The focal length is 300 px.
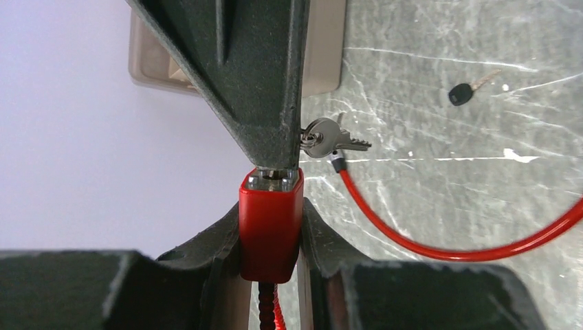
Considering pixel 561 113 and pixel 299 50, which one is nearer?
pixel 299 50

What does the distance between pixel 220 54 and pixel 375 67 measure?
0.467 meters

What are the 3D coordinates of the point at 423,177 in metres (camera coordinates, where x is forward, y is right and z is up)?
(0.428, 0.192, -0.015)

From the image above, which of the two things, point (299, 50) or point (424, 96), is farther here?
point (424, 96)

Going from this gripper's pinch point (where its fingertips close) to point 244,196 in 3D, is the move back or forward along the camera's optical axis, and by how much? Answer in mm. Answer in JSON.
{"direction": "back", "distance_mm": 62}

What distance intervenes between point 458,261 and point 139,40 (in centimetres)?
67.3

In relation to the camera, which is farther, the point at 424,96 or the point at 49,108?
the point at 49,108

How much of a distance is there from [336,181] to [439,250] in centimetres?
21.5

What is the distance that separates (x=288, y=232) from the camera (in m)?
0.088

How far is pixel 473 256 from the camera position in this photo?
364 millimetres

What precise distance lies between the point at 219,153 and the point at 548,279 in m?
0.645

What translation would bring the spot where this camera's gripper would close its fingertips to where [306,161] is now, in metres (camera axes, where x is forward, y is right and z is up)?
(0.484, 0.039, 0.028)

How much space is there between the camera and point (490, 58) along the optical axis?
0.366m

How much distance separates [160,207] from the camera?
66.3cm

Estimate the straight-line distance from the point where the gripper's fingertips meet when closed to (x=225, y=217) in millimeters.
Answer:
46

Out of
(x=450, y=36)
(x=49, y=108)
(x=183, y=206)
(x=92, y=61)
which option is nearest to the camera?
(x=450, y=36)

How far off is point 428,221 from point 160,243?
1.813ft

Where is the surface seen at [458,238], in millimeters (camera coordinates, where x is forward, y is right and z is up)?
(387, 220, -95)

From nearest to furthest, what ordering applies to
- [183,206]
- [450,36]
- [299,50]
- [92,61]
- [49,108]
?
1. [299,50]
2. [450,36]
3. [49,108]
4. [92,61]
5. [183,206]

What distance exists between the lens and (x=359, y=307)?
36 millimetres

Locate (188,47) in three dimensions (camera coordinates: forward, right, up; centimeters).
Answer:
(8.8, -3.1, 3.6)

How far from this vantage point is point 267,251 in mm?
89

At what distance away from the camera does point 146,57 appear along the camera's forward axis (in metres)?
0.597

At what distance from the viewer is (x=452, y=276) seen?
0.033m

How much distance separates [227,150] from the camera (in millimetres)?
759

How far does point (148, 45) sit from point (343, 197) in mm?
492

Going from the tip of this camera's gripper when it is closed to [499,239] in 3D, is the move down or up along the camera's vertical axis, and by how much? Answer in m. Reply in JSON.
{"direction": "down", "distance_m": 0.069}
